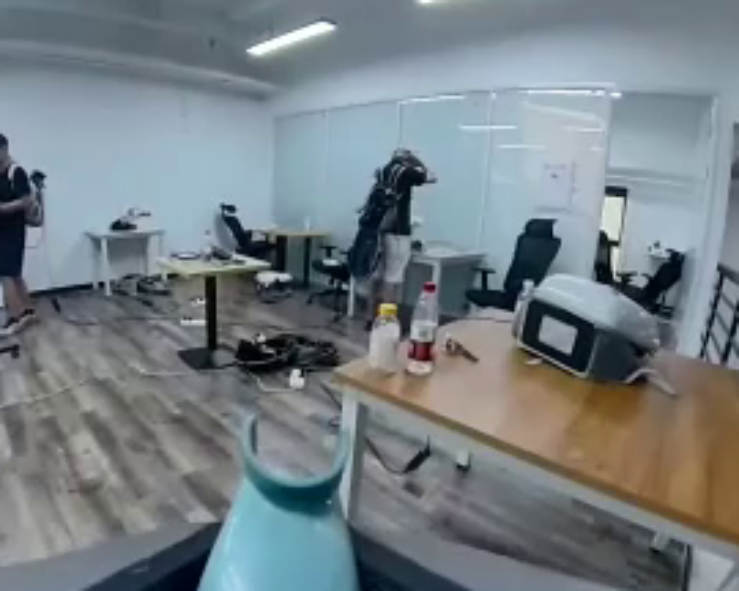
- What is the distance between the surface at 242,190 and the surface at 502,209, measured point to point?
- Straight line: 3.68 meters.
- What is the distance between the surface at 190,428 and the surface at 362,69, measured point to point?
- Straight line: 4.79 meters.
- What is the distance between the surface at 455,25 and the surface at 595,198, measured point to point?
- Straight line: 2.34 meters.
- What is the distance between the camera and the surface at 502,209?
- I'd estimate 4.21 meters.
